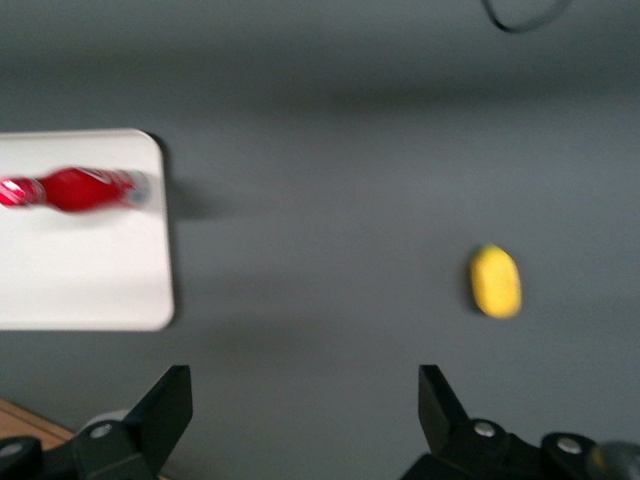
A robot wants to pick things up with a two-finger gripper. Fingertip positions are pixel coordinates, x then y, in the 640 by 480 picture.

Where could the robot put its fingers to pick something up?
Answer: [[469, 306], [509, 249]]

